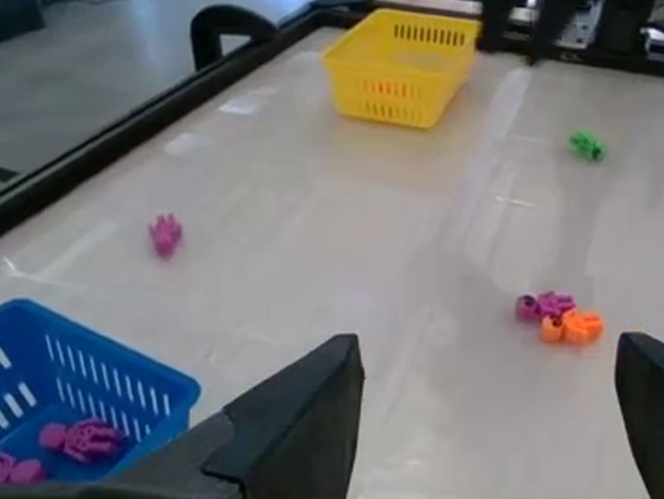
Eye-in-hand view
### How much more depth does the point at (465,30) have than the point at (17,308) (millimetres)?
315 mm

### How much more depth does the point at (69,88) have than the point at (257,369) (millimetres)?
2215 mm

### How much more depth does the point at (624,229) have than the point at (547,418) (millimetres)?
120 mm

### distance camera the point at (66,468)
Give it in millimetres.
298 mm

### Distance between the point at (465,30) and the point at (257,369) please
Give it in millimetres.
440 mm

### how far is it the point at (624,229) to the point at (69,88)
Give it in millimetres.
2537 mm

